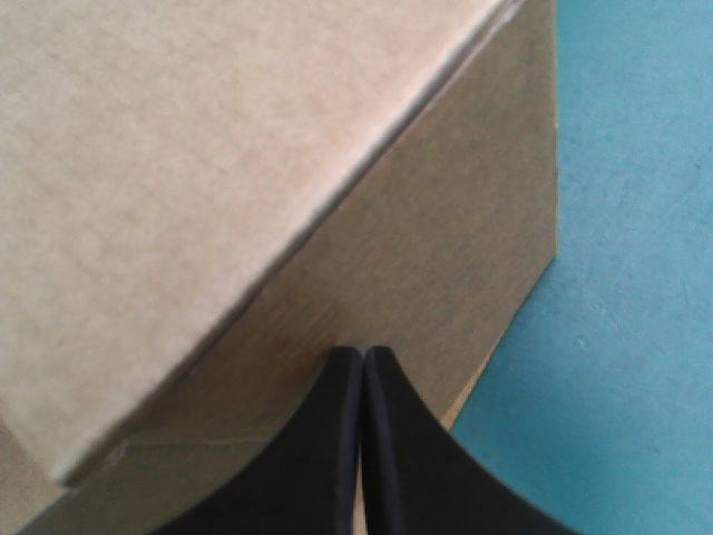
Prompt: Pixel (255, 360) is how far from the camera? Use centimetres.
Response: 9.9 cm

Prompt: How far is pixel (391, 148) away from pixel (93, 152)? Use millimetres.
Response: 55 mm

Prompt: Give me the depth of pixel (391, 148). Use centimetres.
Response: 9.3 cm

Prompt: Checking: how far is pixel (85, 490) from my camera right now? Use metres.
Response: 0.088 m

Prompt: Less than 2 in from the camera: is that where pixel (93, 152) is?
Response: nope

